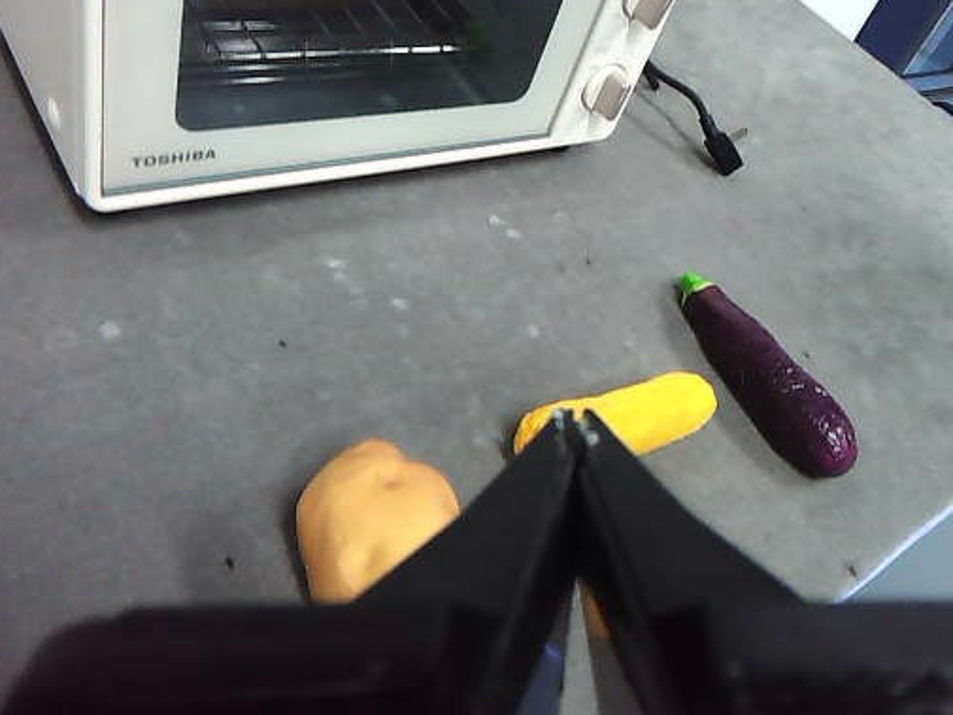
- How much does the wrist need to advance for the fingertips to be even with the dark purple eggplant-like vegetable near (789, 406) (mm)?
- 345 mm in the pointing direction.
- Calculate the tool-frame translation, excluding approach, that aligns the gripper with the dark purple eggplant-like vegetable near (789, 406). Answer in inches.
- Move the gripper 5.0 in right and 7.4 in down.
